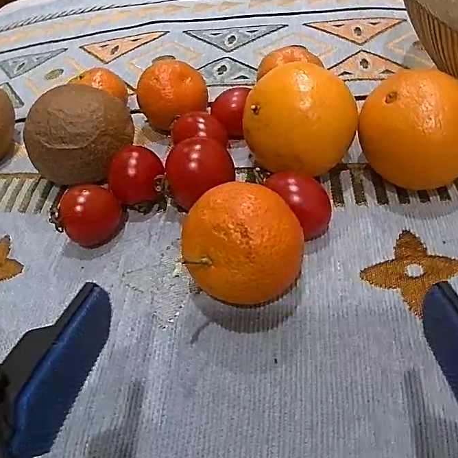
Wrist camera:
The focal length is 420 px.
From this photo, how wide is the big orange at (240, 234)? roughly 43 mm
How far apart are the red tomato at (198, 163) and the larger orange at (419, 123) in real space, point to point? roughly 96 mm
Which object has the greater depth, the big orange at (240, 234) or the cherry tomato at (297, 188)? The cherry tomato is further.
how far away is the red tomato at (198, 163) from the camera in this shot It's about 182 mm away.
